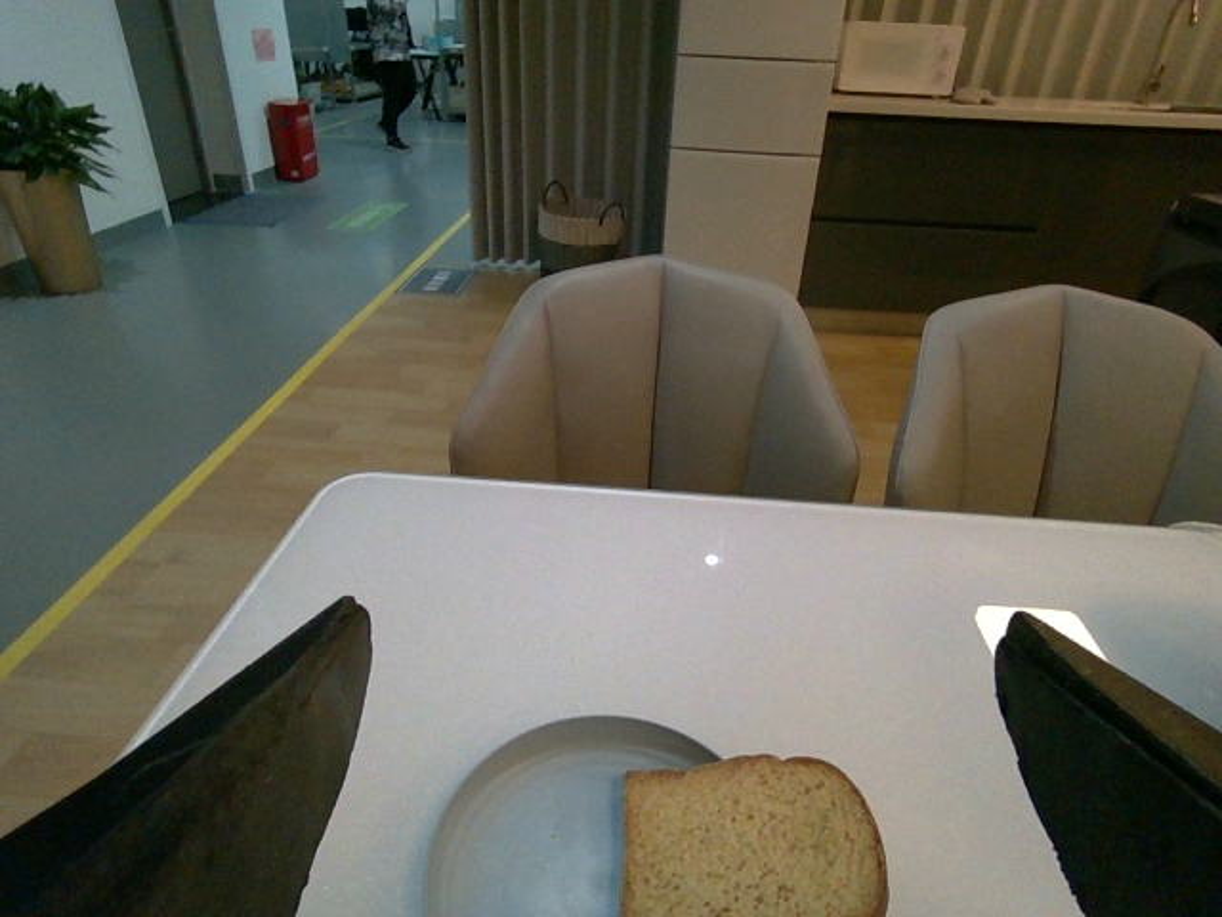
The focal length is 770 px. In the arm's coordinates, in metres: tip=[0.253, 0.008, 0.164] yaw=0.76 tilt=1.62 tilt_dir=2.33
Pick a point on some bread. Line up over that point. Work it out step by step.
Bread: at (757, 831)
Going straight down, the gripper lands: below the picture
Offset right in the picture: about 0.082 m
Offset up in the picture: about 0.197 m
Picture right, in the arm's axes = (cos(yaw), sin(yaw)) = (cos(0.76), sin(0.76)) = (0.725, 0.689)
Picture up, in the arm's axes = (-sin(yaw), cos(yaw)) = (-0.689, 0.725)
Move = offset right * picture right + offset up * picture up = 0.082 * (0.725, 0.689) + 0.197 * (-0.689, 0.725) = (-0.076, 0.199) m
New position = tip + move = (0.253, 0.008) + (-0.076, 0.199) = (0.177, 0.207) m
Distance to move = sqrt((-0.076)^2 + 0.199^2) = 0.213 m
Already lined up (within 0.02 m)? 0.213 >= 0.02, so no
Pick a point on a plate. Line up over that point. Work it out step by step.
Plate: at (527, 841)
Going straight down, the gripper lands: below the picture
Offset right in the picture: about -0.046 m
Offset up in the picture: about 0.219 m
Picture right, in the arm's axes = (cos(yaw), sin(yaw)) = (cos(0.76), sin(0.76)) = (0.725, 0.689)
Picture up, in the arm's axes = (-sin(yaw), cos(yaw)) = (-0.689, 0.725)
Move = offset right * picture right + offset up * picture up = -0.046 * (0.725, 0.689) + 0.219 * (-0.689, 0.725) = (-0.184, 0.127) m
New position = tip + move = (0.253, 0.008) + (-0.184, 0.127) = (0.069, 0.135) m
Distance to move = sqrt((-0.184)^2 + 0.127^2) = 0.224 m
Already lined up (within 0.02 m)? 0.224 >= 0.02, so no
